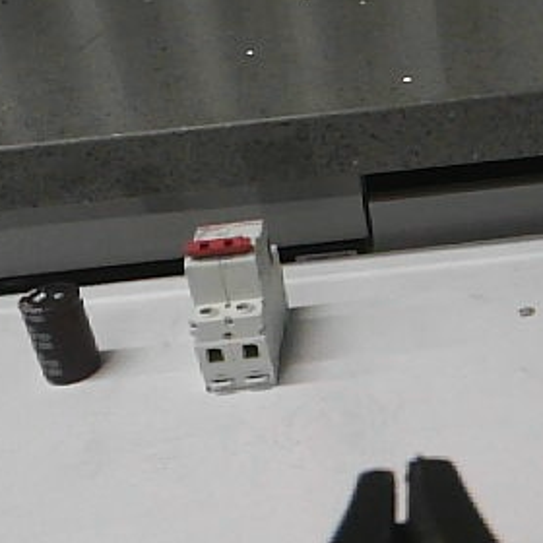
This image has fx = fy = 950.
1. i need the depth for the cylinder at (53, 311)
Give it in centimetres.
Estimated at 48.4 centimetres.
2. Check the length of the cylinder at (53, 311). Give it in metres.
I'd put the cylinder at (53, 311) at 0.052 metres.
